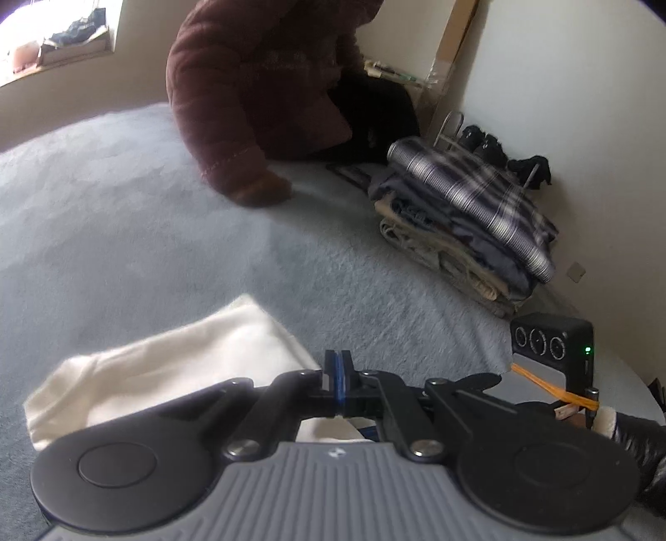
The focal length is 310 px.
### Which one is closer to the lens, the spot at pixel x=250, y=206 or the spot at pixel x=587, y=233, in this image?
spot at pixel x=250, y=206

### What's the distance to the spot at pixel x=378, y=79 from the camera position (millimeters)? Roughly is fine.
610

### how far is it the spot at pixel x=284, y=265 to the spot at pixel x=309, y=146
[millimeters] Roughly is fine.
310

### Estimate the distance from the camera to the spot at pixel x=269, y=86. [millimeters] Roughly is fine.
439

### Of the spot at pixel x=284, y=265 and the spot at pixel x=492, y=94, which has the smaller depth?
spot at pixel x=284, y=265

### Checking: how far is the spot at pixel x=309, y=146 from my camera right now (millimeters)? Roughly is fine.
557

